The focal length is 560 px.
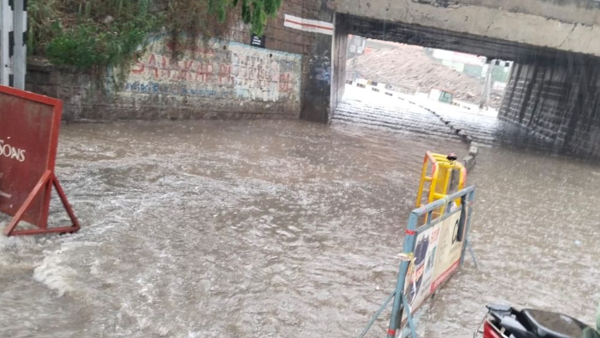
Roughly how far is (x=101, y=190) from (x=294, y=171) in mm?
3756

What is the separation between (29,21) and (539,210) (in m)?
10.0

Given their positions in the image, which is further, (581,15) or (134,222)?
(581,15)

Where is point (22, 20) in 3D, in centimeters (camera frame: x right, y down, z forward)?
(-308, -165, 643)

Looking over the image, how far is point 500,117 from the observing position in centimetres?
3327

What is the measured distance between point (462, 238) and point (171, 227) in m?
3.14

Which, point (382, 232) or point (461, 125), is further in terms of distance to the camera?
point (461, 125)

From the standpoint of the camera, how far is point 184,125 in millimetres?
13060

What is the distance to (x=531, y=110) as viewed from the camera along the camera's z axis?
26.9 meters

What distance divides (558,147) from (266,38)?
1209cm

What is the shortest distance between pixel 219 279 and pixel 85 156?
4699mm

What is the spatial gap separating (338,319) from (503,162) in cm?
1174

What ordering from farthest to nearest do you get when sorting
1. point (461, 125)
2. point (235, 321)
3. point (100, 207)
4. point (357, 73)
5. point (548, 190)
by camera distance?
point (357, 73)
point (461, 125)
point (548, 190)
point (100, 207)
point (235, 321)

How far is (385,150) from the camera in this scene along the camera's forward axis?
13938 mm

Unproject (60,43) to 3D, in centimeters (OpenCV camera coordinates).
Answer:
(-443, -233, 1067)

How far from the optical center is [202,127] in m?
13.2

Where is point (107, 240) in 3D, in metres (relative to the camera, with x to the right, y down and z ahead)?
(-1.88, 0.70, 5.60)

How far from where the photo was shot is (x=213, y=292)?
4796 millimetres

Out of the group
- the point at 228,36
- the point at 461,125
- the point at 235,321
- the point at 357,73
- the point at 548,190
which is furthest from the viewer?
the point at 357,73

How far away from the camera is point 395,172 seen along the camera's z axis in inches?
442

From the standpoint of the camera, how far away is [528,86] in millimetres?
28053

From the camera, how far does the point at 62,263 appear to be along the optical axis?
194 inches
